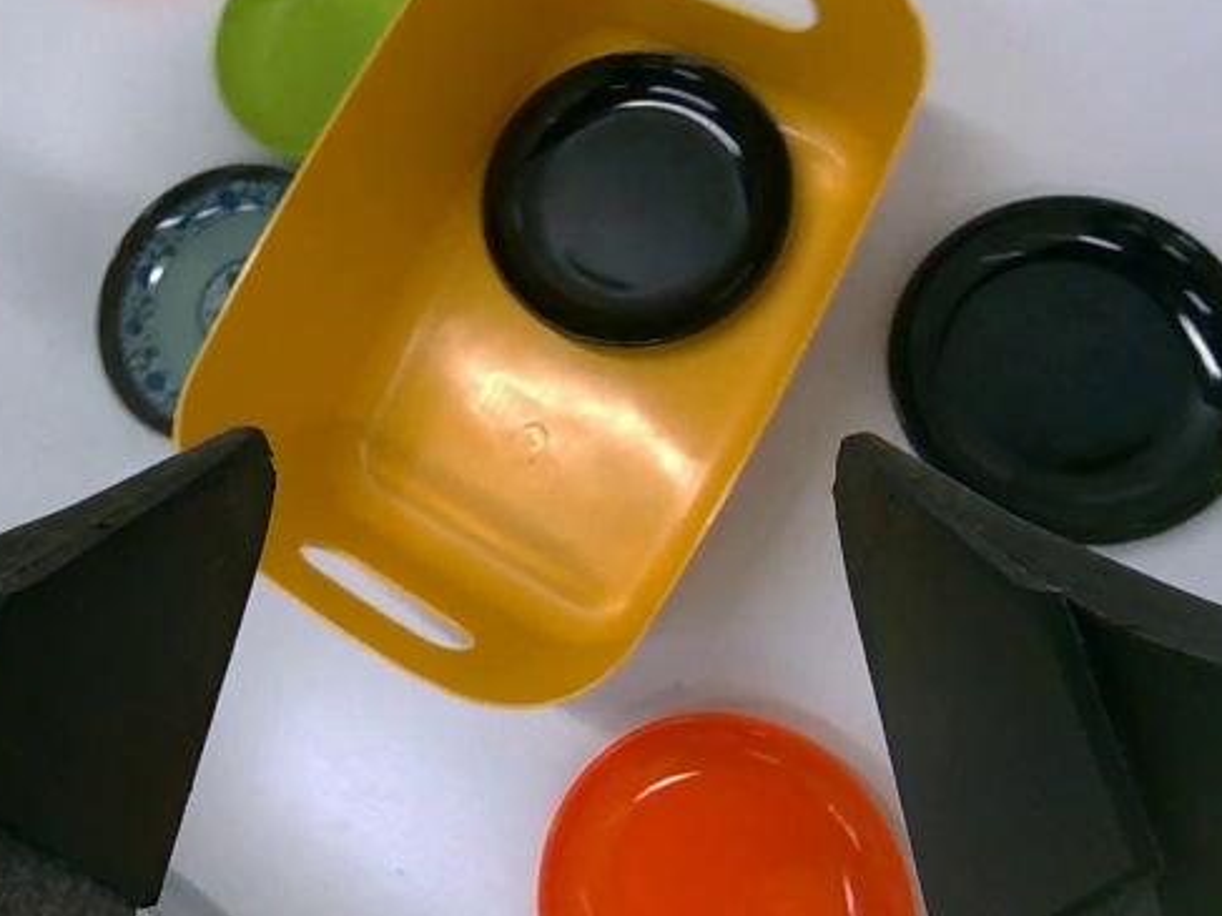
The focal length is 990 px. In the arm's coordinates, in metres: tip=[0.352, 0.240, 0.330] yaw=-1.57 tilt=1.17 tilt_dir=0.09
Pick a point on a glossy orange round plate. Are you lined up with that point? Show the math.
Glossy orange round plate: pixel (711, 824)
Going straight down, the gripper lands at: (728, 565)
Error right in the image ≈ -0.011 m
Error up in the image ≈ -0.106 m
Image right, in the arm's axes = (cos(yaw), sin(yaw)) = (cos(-1.57), sin(-1.57)) = (0.001, -1.000)
Image up, in the arm's axes = (-sin(yaw), cos(yaw)) = (1.000, 0.001)
Move = error right * image right + error up * image up = -0.011 * (0.001, -1.000) + (-0.106) * (1.000, 0.001) = (-0.106, 0.011) m
New position = tip + move = (0.352, 0.240) + (-0.106, 0.011) = (0.246, 0.251) m
Distance to move = sqrt((-0.106)^2 + 0.011^2) = 0.107 m
Lined up (within 0.02 m)? 0.107 >= 0.02, so no
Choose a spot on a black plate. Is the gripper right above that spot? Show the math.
Black plate: pixel (1075, 347)
Going straight down, the gripper lands at: (728, 565)
Error right in the image ≈ 0.153 m
Error up in the image ≈ 0.089 m
Image right, in the arm's axes = (cos(yaw), sin(yaw)) = (cos(-1.57), sin(-1.57)) = (0.001, -1.000)
Image up, in the arm's axes = (-sin(yaw), cos(yaw)) = (1.000, 0.001)
Move = error right * image right + error up * image up = 0.153 * (0.001, -1.000) + 0.089 * (1.000, 0.001) = (0.089, -0.153) m
New position = tip + move = (0.352, 0.240) + (0.089, -0.153) = (0.441, 0.087) m
Distance to move = sqrt(0.089^2 + (-0.153)^2) = 0.177 m
Lined up (within 0.02 m)? 0.177 >= 0.02, so no
